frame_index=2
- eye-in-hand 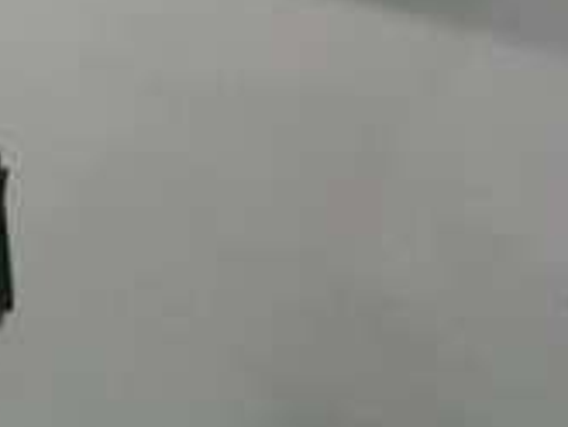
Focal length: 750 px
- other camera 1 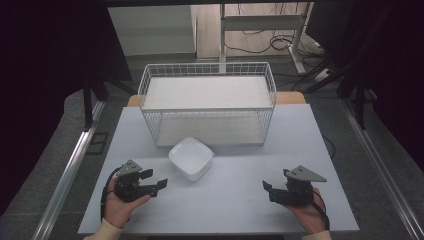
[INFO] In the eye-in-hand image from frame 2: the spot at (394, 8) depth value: 216 millimeters
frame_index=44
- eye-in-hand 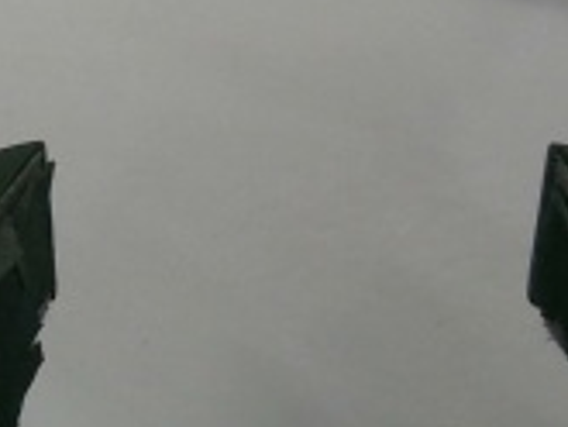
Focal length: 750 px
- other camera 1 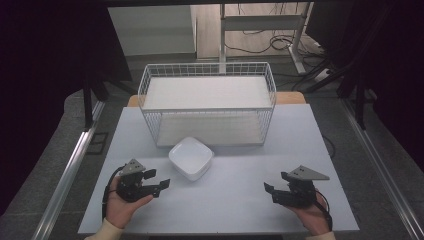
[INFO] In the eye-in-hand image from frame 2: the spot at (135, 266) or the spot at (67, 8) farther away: the spot at (67, 8)
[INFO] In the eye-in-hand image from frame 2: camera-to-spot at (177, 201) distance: 180 millimeters
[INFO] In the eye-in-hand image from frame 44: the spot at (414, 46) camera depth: 205 millimeters
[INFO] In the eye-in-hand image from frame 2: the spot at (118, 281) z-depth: 169 millimeters
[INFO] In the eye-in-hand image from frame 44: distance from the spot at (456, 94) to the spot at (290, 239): 60 millimeters
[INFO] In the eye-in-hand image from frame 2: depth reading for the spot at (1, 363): 158 millimeters
